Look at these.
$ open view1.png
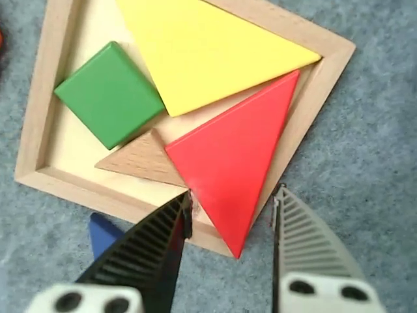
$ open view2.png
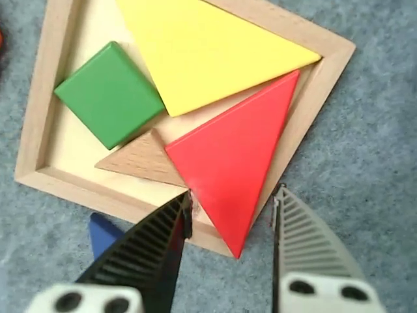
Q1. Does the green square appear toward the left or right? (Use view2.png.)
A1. Left.

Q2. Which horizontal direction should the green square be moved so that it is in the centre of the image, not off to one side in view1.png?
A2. Right.

